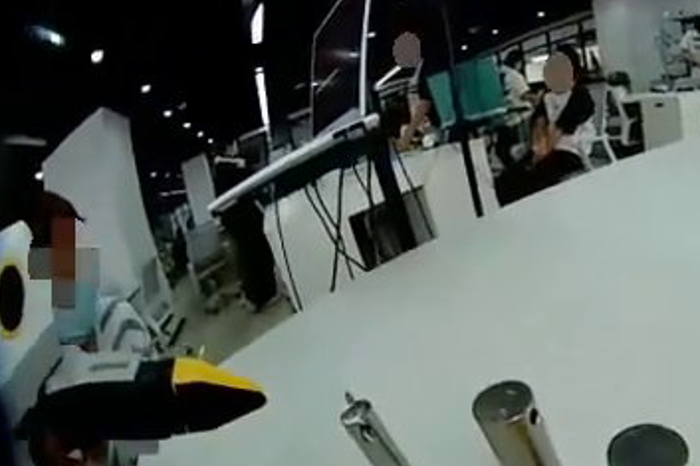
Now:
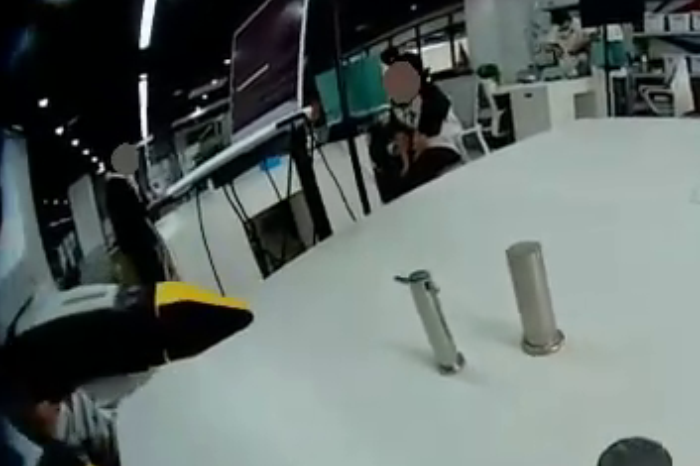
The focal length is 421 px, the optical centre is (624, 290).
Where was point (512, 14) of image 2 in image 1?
[643, 23]
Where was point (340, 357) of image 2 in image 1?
[325, 447]
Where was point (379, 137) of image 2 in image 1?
[504, 138]
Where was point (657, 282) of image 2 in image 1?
out of view
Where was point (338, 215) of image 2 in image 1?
[454, 216]
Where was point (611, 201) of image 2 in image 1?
out of view
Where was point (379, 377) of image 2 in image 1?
out of view
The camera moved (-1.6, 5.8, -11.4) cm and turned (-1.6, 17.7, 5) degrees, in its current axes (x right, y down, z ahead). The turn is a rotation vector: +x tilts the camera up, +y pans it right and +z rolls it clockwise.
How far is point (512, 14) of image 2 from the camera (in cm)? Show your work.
Same point in image 1: (643, 23)
Lens distortion: too large to triangulate
Estimated depth ≈ 527.7 cm
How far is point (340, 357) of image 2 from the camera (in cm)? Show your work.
Same point in image 1: (325, 447)
Lens distortion: too large to triangulate
Estimated depth ≈ 24.4 cm
